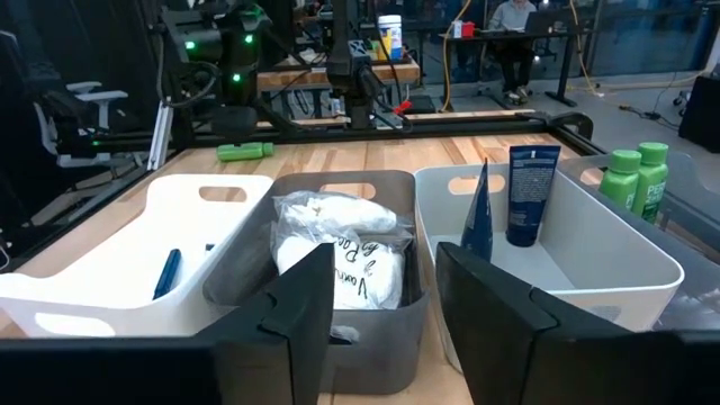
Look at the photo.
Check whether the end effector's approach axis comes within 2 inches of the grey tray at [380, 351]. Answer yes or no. no
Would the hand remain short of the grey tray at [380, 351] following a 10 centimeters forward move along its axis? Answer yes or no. no
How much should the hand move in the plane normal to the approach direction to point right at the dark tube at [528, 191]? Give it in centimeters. right 15.1 centimeters, down 5.9 centimeters
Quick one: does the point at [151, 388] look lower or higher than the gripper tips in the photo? lower
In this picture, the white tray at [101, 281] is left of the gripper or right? left
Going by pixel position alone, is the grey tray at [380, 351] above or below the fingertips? below
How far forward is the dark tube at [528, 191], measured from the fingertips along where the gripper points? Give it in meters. around 0.233 meters
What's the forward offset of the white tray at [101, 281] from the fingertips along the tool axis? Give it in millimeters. around 176 millimeters
